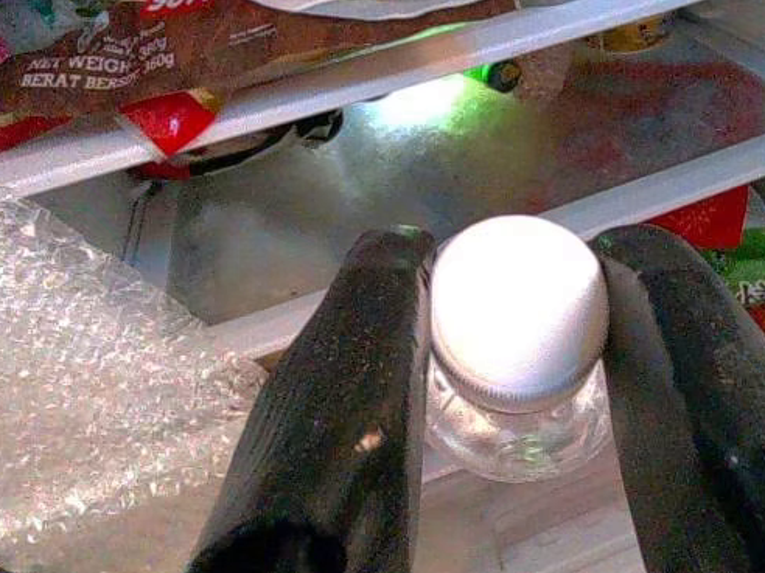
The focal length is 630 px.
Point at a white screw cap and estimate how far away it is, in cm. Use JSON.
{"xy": [520, 297], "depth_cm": 8.7}
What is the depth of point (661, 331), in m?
0.068
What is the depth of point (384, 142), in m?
0.546
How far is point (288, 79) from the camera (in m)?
0.286
